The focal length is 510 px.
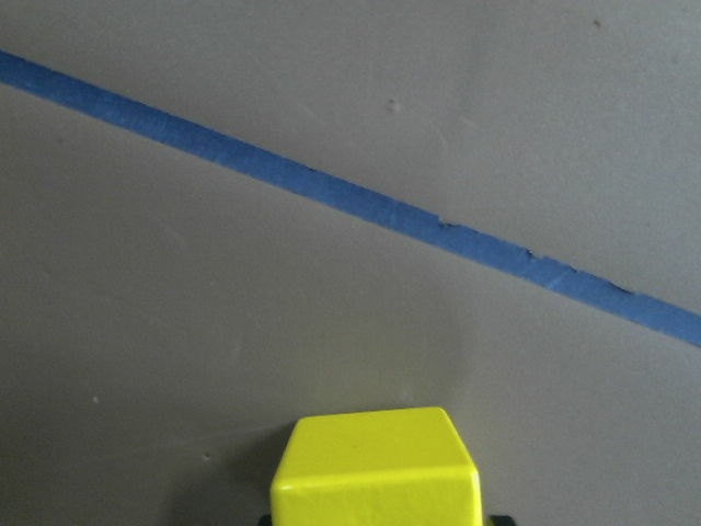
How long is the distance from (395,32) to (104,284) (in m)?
0.125

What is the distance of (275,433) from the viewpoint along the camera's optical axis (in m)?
0.168

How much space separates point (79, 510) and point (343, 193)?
5.39 inches

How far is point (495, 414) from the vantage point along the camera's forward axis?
16.8 cm

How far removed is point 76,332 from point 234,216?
6.5cm

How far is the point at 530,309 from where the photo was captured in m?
0.167

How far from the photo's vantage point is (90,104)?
0.165 metres

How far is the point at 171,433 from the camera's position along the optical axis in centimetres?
16.8

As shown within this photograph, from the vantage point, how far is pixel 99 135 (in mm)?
165

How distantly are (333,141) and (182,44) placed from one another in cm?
5.8

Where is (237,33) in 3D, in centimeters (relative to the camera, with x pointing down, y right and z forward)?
(-7.5, -3.7, 16.5)

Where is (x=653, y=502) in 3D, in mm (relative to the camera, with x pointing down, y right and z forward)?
(79, 101, 169)

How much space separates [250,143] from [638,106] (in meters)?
0.127

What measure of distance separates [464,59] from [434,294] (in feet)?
0.252

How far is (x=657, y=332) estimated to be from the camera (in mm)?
168

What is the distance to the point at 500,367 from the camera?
168 millimetres

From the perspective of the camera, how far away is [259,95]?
0.542 ft

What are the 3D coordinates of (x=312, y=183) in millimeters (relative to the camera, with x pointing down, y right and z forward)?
(-27, -12, 166)
